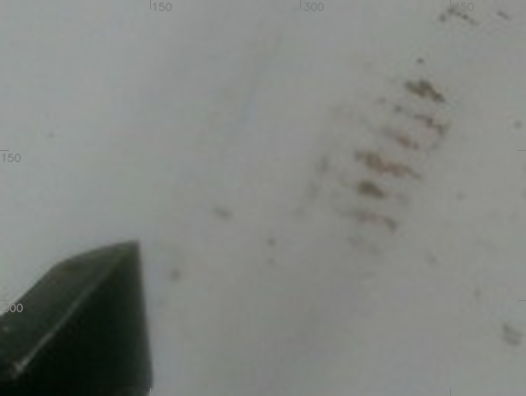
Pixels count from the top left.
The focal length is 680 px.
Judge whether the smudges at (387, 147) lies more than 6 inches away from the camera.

yes

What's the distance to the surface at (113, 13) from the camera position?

approx. 11.6 inches

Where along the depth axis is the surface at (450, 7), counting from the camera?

approx. 10.8 inches

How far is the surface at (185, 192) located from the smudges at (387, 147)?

approx. 3.3 inches

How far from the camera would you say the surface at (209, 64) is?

approx. 11.2 inches

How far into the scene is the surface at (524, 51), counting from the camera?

approx. 10.6 inches

